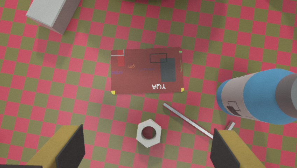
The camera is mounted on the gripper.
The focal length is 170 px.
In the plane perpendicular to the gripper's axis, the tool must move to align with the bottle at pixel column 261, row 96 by 8.1 cm right and 1.8 cm up.
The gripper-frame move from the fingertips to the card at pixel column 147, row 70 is 0.3 cm left, 1.8 cm up and 11.2 cm forward.
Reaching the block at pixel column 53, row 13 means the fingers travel 10.6 cm left, 8.2 cm up and 11.3 cm forward.
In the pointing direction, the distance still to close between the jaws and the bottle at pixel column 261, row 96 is 2.9 cm.
